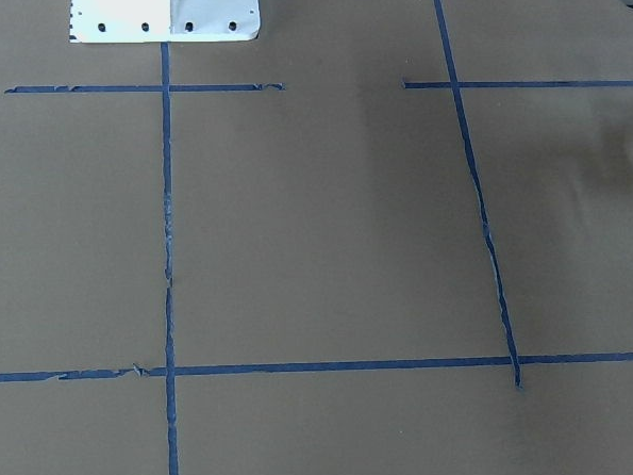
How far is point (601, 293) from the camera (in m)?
0.897
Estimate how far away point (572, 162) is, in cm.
97.3
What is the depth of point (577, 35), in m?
1.066
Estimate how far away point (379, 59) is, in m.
1.027
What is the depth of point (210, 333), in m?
0.850
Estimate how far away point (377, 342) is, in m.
0.858
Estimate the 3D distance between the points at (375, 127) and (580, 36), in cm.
36.2
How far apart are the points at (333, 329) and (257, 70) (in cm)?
38.8
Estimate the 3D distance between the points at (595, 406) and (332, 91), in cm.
51.7
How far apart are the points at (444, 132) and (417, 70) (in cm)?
10.5
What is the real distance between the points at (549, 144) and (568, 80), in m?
0.119
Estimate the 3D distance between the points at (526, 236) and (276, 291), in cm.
33.0
